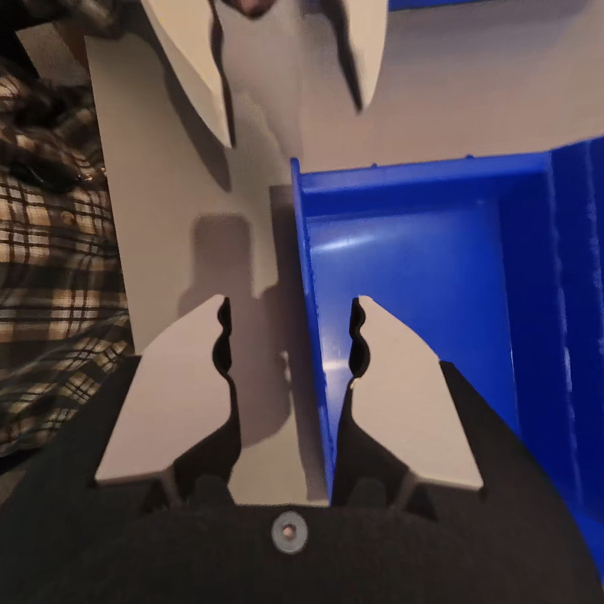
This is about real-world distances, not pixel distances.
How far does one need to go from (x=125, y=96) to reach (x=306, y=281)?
0.24m

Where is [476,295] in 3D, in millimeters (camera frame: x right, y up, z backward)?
(164, 4, -295)

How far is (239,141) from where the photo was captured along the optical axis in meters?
0.28

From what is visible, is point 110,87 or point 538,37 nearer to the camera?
point 110,87

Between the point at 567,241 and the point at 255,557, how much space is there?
298 millimetres

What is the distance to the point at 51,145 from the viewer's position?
296 mm

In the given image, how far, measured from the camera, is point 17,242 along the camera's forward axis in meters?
0.24

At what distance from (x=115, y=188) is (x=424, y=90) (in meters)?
0.29

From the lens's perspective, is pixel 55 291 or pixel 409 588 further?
pixel 55 291

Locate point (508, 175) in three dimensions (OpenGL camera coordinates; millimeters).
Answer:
(160, 97, -251)

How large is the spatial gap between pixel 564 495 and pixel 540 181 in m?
0.26

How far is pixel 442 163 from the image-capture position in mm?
243

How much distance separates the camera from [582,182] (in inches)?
9.04

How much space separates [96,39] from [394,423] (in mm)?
381

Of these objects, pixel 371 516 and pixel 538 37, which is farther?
pixel 538 37

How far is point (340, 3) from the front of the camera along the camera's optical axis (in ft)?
0.40

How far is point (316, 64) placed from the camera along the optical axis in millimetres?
291

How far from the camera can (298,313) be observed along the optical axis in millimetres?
279

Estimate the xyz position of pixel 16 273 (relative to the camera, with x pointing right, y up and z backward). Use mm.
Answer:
(-233, 22, -243)

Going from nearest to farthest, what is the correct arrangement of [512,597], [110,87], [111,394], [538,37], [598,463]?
[512,597], [111,394], [598,463], [110,87], [538,37]

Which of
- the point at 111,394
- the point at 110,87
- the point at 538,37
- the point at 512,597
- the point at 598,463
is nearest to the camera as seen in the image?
the point at 512,597

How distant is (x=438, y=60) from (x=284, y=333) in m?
0.29

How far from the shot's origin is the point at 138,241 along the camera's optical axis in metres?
0.27
